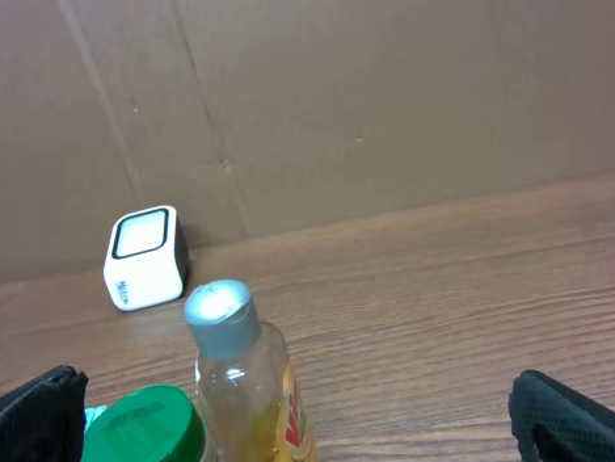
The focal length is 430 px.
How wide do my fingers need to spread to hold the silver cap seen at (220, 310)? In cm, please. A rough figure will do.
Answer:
3 cm wide.
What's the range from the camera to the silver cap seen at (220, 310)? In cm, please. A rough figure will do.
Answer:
It's about 18 cm away.
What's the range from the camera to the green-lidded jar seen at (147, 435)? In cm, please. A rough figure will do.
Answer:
It's roughly 23 cm from the lens.
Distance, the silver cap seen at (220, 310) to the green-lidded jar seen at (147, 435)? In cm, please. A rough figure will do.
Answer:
My estimate is 11 cm.
